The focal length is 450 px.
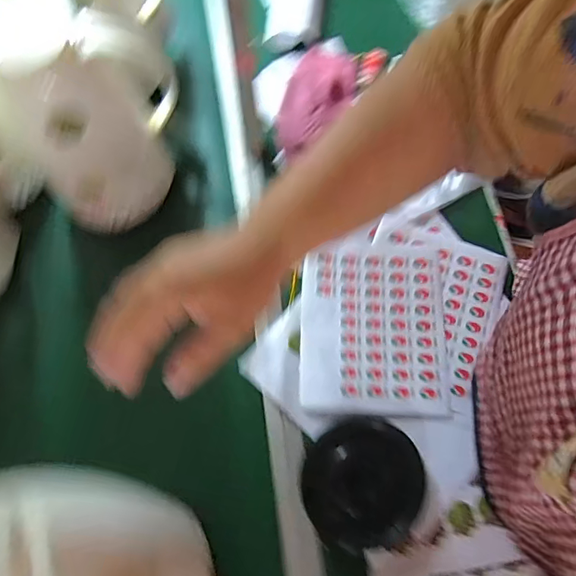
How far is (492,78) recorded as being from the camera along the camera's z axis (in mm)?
276

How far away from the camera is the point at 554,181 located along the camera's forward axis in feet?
0.93

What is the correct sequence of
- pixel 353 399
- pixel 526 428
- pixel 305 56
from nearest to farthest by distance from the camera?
pixel 526 428 → pixel 353 399 → pixel 305 56

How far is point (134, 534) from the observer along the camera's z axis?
39.2cm

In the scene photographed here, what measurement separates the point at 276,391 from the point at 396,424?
0.15 m

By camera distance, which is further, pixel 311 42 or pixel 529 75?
pixel 311 42

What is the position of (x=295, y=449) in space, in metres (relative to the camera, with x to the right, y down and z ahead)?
(0.009, 0.195, 0.543)

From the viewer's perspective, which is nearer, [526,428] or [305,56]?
[526,428]

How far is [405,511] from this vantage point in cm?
50.5

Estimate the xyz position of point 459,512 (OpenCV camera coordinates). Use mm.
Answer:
(198, 259, 511)

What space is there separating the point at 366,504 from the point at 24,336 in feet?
1.62

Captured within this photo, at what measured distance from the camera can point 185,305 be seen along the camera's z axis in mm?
276

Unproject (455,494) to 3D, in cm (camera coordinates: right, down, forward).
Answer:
(19.5, 24.0, 51.6)

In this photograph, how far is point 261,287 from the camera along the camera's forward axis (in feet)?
0.97

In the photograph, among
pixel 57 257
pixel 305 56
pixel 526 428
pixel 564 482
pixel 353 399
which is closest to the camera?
pixel 564 482

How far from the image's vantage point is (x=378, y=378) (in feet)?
1.86

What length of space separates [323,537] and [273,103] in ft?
2.10

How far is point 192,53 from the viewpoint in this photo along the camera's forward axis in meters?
0.78

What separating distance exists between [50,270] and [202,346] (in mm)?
434

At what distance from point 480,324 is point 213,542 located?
422mm

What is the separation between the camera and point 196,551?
1.489ft

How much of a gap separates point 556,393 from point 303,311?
34.7 centimetres
